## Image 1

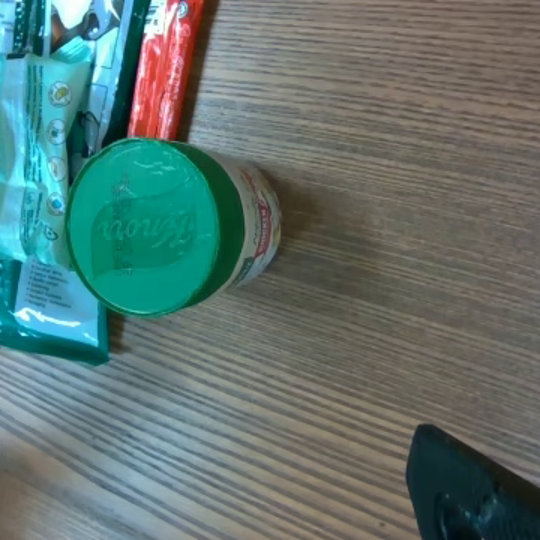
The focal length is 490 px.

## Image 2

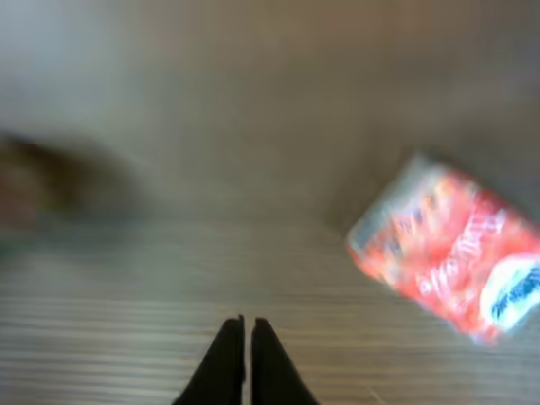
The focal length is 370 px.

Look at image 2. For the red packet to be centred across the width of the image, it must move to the left.
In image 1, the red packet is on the left.
